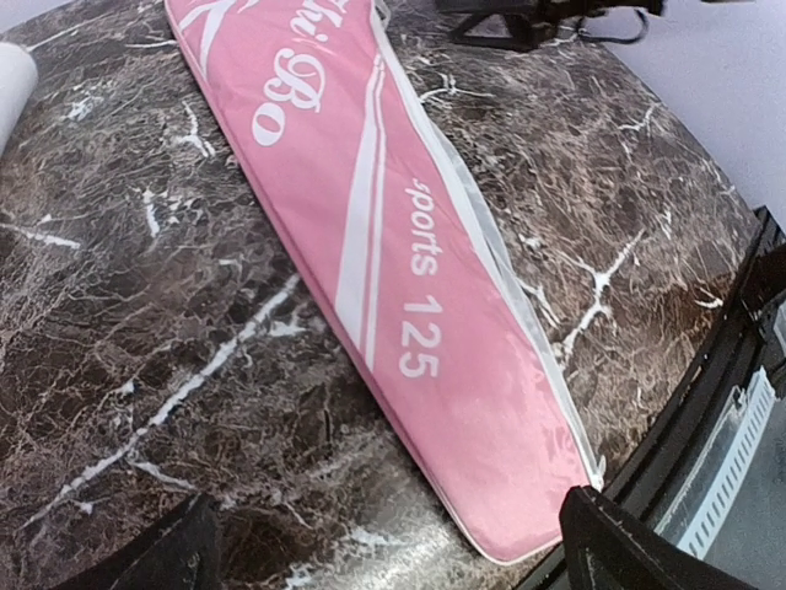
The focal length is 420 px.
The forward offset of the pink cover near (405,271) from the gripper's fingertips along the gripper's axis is 5.8 inches.
